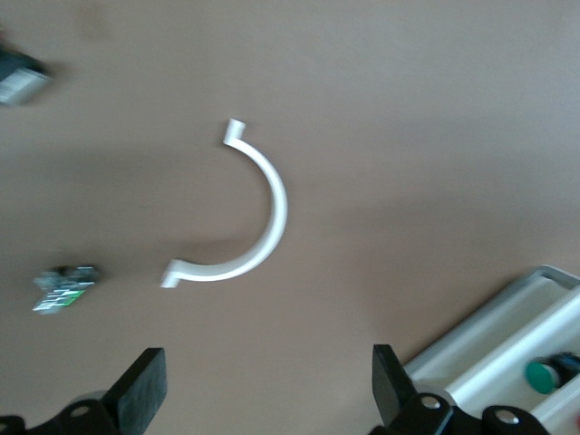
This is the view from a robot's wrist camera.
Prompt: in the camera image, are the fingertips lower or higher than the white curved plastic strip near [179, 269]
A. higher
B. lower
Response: B.

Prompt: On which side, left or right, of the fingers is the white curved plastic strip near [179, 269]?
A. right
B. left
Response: B.

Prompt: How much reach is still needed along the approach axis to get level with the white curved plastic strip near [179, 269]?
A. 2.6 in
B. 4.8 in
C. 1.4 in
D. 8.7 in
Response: D.

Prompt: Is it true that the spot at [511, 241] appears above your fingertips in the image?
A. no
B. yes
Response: B.

